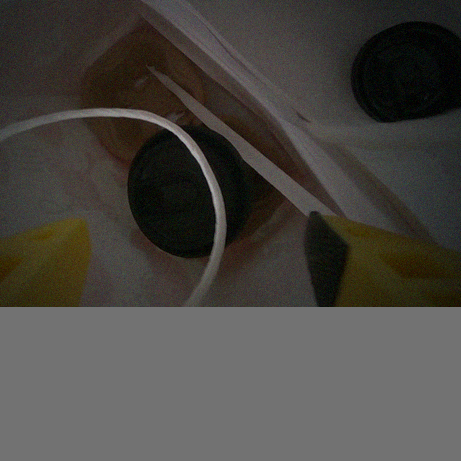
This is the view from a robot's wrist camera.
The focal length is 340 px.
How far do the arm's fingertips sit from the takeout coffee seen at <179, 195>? roughly 129 mm
